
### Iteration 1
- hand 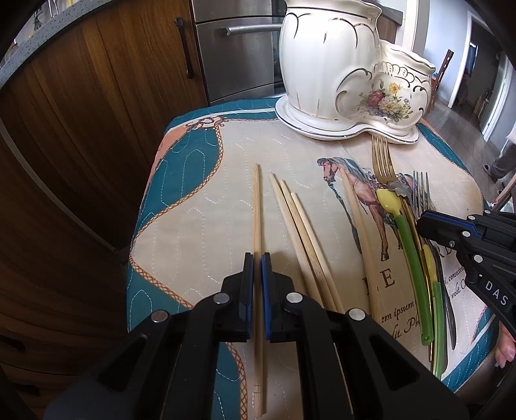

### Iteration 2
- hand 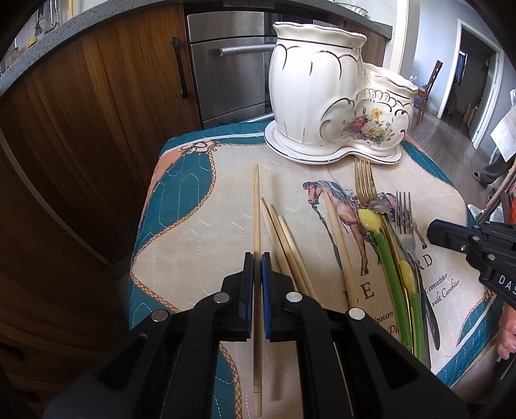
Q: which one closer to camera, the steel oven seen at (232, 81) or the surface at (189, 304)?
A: surface at (189, 304)
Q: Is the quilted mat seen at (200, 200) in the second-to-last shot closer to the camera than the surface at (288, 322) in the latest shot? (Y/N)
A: N
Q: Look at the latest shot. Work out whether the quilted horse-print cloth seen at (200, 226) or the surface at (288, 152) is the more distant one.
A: surface at (288, 152)
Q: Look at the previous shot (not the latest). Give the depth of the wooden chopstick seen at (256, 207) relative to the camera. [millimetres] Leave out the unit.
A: 149
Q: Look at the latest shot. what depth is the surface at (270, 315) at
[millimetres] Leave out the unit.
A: 67
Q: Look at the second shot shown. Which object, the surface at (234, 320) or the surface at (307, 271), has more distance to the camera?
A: surface at (307, 271)
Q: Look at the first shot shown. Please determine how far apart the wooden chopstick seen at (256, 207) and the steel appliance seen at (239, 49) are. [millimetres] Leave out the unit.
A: 427
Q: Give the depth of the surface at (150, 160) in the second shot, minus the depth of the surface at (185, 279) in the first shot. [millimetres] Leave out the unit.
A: 309
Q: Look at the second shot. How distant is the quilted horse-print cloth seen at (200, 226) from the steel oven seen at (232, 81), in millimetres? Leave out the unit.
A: 419
